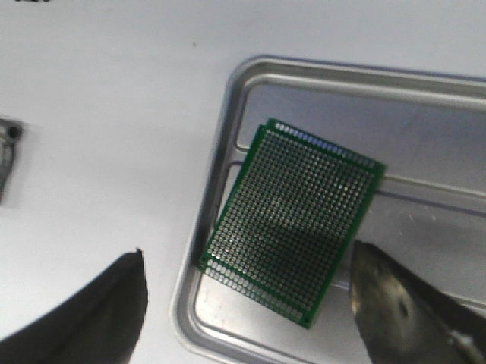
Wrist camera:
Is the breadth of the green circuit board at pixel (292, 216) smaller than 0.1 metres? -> yes
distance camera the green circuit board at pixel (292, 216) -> 18.2 centimetres.
